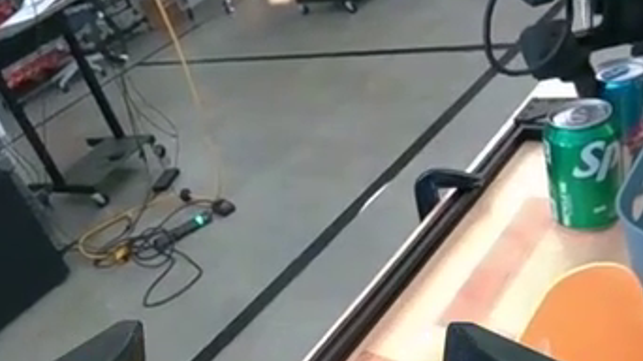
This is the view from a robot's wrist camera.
I need the length of the green can near (581, 140). around 0.127 m
